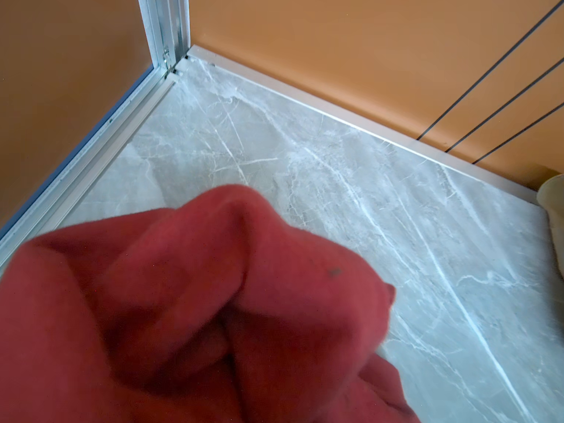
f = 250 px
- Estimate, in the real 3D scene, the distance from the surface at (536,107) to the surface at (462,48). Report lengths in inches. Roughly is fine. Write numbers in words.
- Four inches.
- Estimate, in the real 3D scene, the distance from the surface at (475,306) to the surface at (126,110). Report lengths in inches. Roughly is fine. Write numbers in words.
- Fifteen inches.
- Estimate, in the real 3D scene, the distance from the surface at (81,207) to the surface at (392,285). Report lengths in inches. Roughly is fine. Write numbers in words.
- Eleven inches.
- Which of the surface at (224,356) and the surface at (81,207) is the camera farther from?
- The surface at (81,207).
